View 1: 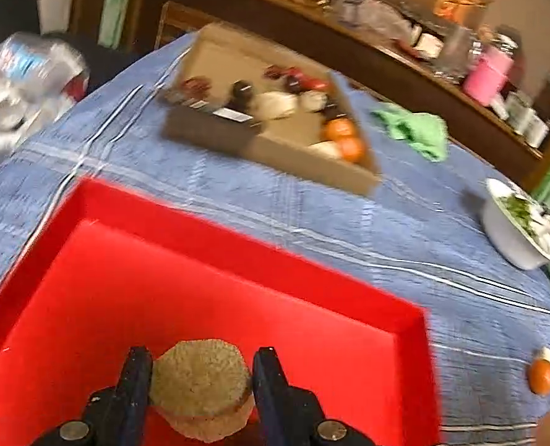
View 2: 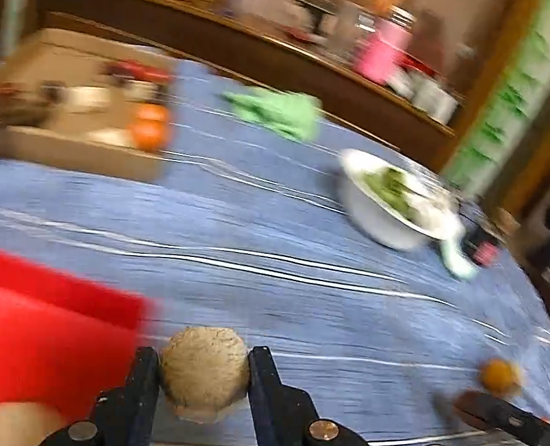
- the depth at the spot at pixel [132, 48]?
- 0.482 meters, roughly.
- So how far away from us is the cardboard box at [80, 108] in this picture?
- Somewhere near 0.353 meters.
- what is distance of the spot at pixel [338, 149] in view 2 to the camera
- I'd say 0.591 meters.
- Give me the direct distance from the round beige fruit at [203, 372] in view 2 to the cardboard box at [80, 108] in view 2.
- I'd say 0.350 meters.
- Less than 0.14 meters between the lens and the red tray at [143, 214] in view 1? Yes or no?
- no
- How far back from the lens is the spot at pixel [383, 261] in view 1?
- 0.311 meters or so.
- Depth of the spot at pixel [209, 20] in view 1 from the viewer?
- It's 0.891 meters away.
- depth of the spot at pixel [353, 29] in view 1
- About 0.828 meters.
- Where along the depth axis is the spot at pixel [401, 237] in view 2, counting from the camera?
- About 0.403 meters.
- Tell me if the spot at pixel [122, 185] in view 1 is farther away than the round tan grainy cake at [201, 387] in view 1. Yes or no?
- yes
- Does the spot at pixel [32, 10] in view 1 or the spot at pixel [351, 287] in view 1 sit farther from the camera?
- The farther one is the spot at pixel [32, 10] in view 1.
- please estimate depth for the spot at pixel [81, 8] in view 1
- About 1.026 meters from the camera.
